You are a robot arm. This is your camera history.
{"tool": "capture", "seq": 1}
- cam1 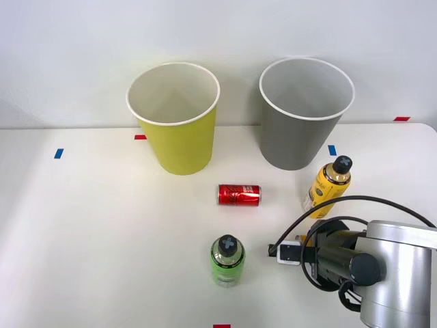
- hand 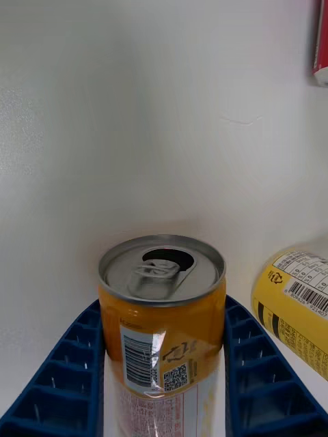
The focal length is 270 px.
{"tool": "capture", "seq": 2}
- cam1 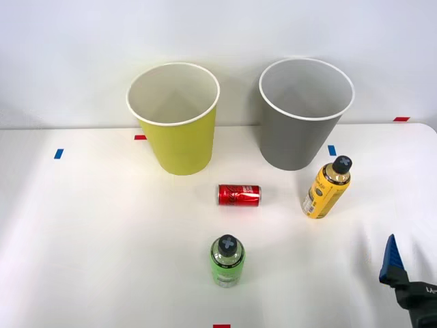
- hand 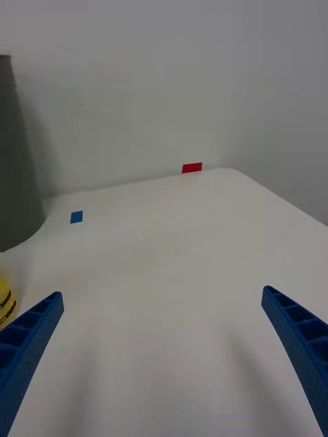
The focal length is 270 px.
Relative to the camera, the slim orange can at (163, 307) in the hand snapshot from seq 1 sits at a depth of 3.7 inches.
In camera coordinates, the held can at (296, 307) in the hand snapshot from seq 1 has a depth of 6.1 inches.
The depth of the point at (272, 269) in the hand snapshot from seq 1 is 7.1 inches.
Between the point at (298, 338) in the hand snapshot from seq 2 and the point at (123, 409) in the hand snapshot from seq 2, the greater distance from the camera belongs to the point at (123, 409) in the hand snapshot from seq 2.
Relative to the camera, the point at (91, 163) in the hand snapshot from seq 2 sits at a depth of 20.0 inches.
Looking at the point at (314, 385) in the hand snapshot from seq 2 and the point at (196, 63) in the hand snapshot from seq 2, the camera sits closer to the point at (314, 385) in the hand snapshot from seq 2.
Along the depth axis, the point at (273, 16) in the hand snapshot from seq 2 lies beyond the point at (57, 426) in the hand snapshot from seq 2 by 11.1 inches.
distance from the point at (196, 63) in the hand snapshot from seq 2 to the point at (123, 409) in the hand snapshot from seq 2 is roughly 19.7 inches
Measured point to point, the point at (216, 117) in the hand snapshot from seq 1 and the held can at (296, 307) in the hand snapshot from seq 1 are 4.6 inches apart.
